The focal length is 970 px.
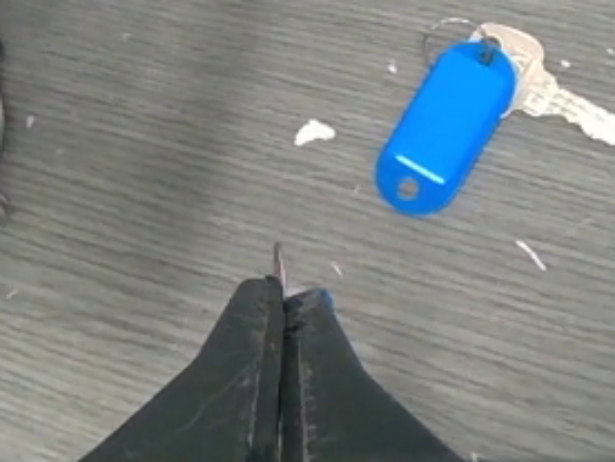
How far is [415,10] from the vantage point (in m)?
0.260

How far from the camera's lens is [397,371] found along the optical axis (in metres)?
0.242

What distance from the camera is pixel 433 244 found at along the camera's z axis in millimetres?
246

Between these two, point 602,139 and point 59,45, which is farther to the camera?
point 59,45

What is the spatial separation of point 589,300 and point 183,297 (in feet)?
0.339

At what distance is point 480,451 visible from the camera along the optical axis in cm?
23.4

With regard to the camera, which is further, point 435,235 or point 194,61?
point 194,61

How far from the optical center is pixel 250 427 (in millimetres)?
92

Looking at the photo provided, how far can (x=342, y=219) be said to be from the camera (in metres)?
0.252

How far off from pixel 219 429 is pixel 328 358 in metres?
0.025

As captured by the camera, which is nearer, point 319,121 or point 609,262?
point 609,262

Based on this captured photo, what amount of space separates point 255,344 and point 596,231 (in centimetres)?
14.4

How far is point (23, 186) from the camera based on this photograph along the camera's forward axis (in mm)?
271

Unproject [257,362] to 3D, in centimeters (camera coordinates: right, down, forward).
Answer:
(-0.6, 1.5, 11.1)

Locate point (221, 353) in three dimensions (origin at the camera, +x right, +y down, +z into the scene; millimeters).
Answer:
(-10, 14, 115)

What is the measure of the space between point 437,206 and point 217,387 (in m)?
0.150

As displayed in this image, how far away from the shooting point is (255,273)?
0.831 feet

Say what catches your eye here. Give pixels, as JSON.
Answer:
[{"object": "keys", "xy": [277, 260]}]
